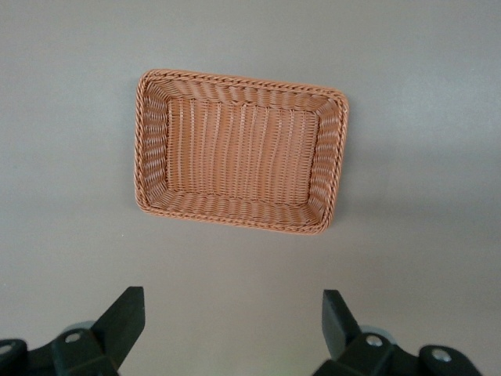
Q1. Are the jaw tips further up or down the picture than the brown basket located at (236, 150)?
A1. down

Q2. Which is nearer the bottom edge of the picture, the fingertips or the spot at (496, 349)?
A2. the spot at (496, 349)

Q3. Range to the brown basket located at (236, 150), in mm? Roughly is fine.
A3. 560

